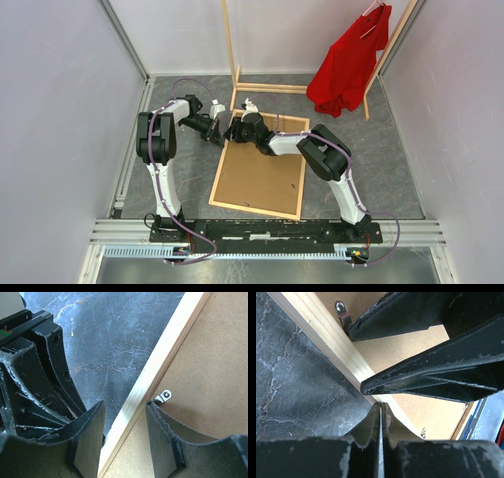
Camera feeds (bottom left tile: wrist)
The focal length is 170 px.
Find how much deeper point (69, 328) is than the backing board @ (236, 369) in this image.
=> 13.8 centimeters
Roughly how much farther back than point (49, 315) is point (82, 365)?
=> 9.2 centimeters
Does point (141, 350) lie beyond 30 centimeters of the camera?
=> no
What's the distance from my viewpoint to point (105, 354)?
=> 20.8 centimeters
